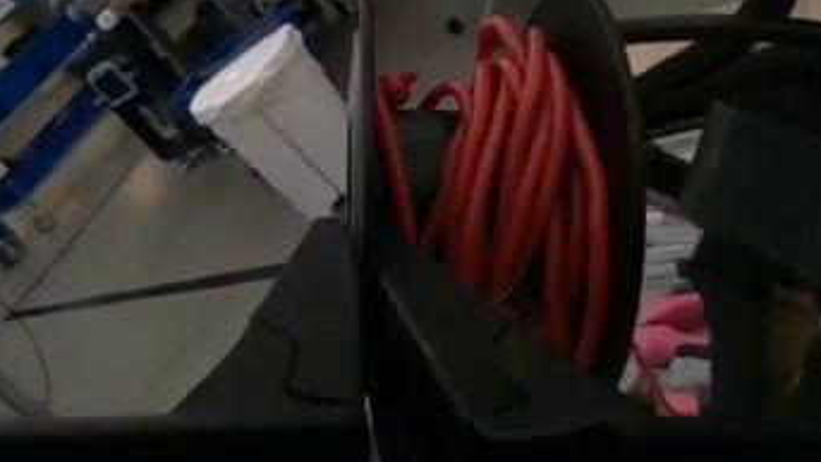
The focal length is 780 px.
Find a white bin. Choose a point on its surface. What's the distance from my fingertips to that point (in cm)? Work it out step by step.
Where the fingertips would meet: at (378, 261), depth: about 11.0 cm
White bin: at (271, 108), depth: about 253.3 cm
Forward = object depth - fingertip depth = 253.3 - 11.0 = 242.3 cm
Right of the fingertips: about -12.4 cm
Down from the fingertips: about -7.6 cm
Straight-line distance = sqrt(forward^2 + right^2 + down^2) = sqrt(242.3^2 + (-12.4)^2 + (-7.6)^2) = 242.7 cm
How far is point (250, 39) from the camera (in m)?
3.15
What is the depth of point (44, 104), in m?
5.26
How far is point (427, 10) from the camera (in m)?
3.67
